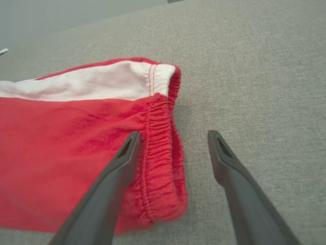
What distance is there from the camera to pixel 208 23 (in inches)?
8.91

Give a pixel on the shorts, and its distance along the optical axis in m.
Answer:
[35, 153], 0.143 m

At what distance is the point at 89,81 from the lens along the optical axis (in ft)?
0.49

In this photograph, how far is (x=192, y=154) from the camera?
12.9 cm

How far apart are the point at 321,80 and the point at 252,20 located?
12.0 centimetres

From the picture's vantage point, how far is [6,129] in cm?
16.4

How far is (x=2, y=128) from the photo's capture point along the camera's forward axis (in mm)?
167

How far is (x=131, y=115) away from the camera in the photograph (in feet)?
0.42

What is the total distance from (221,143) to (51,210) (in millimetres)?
123

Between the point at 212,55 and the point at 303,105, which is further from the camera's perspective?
the point at 212,55

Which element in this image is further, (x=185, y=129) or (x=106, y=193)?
(x=185, y=129)

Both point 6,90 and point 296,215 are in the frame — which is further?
point 6,90

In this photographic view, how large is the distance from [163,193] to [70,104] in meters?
0.12

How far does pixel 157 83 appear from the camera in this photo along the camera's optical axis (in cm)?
11.3

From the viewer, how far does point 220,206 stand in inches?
4.33

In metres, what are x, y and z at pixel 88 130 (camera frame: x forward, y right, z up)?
(0.140, -0.062, -0.007)

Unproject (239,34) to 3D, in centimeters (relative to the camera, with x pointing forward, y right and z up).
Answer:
(19.6, 9.2, 10.7)

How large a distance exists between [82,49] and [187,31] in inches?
6.69
